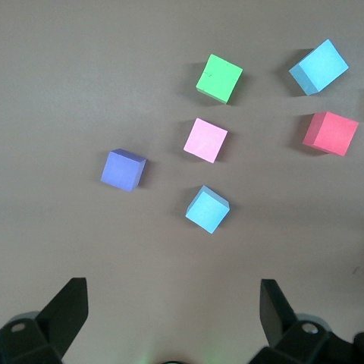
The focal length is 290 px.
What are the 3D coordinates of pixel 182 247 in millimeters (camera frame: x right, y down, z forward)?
(1, 140, 627)

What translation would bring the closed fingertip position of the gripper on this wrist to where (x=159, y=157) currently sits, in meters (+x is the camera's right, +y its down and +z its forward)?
(-0.040, -0.113, 0.430)

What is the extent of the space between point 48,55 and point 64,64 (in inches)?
1.40

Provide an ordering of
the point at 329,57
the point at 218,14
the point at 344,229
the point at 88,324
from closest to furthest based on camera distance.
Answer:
the point at 329,57 < the point at 218,14 < the point at 344,229 < the point at 88,324

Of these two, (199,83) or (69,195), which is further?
(69,195)

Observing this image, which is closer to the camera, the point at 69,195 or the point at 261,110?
the point at 261,110

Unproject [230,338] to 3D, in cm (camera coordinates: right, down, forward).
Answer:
(11.0, 35.8, 66.0)

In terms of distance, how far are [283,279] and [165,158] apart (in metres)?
0.36

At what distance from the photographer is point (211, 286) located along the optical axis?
638mm

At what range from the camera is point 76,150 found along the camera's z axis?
0.60 metres

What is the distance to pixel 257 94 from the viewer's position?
55.6 cm

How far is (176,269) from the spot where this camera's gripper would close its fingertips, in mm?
490

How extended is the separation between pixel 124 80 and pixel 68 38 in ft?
0.43

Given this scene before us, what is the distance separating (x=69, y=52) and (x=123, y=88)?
0.12 m

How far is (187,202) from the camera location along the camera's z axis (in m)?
0.61

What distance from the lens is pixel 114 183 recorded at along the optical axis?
21.69 inches

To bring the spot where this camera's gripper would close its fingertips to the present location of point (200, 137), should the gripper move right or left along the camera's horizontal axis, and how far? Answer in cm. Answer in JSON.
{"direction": "right", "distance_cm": 3.8}

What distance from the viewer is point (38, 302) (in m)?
0.68

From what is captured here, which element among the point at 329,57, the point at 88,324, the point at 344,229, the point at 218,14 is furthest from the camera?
the point at 88,324

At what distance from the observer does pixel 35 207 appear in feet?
2.09

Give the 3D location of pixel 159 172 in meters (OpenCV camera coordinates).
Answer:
(-0.045, -0.019, 0.600)

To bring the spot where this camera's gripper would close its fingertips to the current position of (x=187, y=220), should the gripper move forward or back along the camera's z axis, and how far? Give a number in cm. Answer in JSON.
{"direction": "forward", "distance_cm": 45.0}

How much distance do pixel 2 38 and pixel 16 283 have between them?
20.35 inches

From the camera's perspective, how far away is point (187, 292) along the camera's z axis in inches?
25.42

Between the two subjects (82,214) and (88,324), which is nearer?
(82,214)

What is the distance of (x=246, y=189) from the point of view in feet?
1.94

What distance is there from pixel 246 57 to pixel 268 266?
1.394ft
